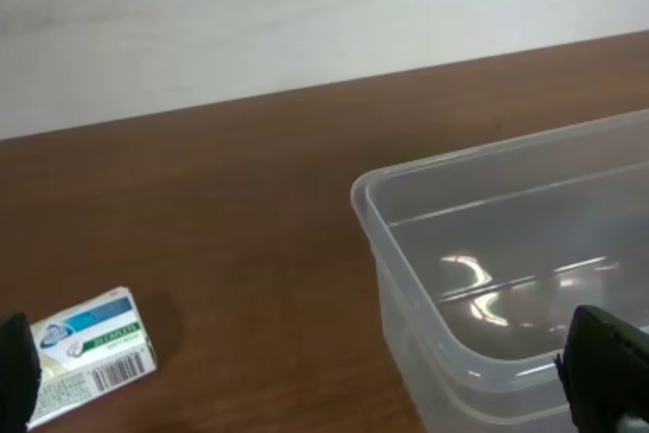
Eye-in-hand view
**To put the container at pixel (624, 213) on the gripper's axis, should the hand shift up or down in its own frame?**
down

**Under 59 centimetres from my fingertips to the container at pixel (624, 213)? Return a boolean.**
true

